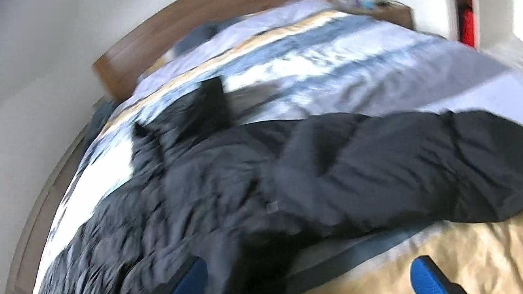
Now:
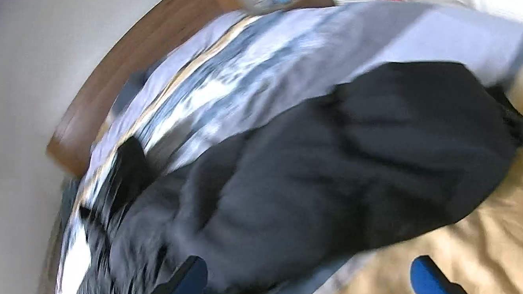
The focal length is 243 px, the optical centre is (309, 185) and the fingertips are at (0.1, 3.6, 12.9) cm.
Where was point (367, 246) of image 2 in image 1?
[452, 217]
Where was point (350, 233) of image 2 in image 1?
[446, 205]
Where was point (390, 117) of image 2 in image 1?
[483, 144]
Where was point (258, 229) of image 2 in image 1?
[389, 183]
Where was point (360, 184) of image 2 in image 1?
[458, 177]
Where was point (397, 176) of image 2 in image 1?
[477, 180]
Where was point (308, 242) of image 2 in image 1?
[424, 201]
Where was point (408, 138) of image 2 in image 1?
[489, 160]
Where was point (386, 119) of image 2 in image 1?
[481, 144]
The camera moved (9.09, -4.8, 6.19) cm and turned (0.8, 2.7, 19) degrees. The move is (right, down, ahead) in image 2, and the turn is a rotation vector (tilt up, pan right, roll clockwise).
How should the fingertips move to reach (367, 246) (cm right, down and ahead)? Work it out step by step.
In image 1: (452, 217)
Lens distortion: too large to triangulate
Depth ≈ 14.2 cm
Right of the camera ≈ 3.6 cm
Down from the camera ≈ 3.8 cm
Offset = (right, down, depth) - fingertips = (3.6, 3.8, 14.2) - (0.1, 3.6, 12.9) = (3.5, 0.2, 1.3) cm
Between the fingers? maybe
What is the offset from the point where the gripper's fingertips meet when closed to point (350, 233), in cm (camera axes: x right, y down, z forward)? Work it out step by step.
In image 1: (446, 205)
Lens distortion: too large to triangulate
Depth ≈ 13.9 cm
Right of the camera ≈ 2.5 cm
Down from the camera ≈ 2.8 cm
Offset = (right, down, depth) - fingertips = (2.5, 2.8, 13.9) - (0.1, 3.6, 12.9) = (2.4, -0.8, 1.0) cm
Between the fingers? maybe
